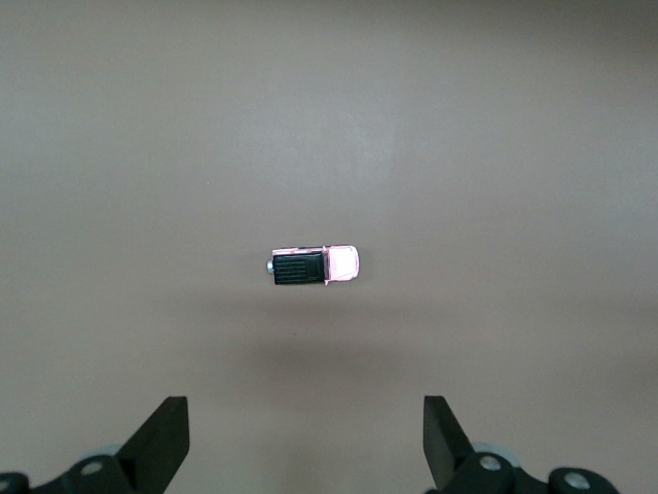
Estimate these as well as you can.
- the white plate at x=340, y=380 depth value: Not visible.
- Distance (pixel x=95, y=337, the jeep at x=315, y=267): 37.0 centimeters.
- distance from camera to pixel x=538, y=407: 63.5 centimeters.
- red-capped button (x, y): Not in frame.
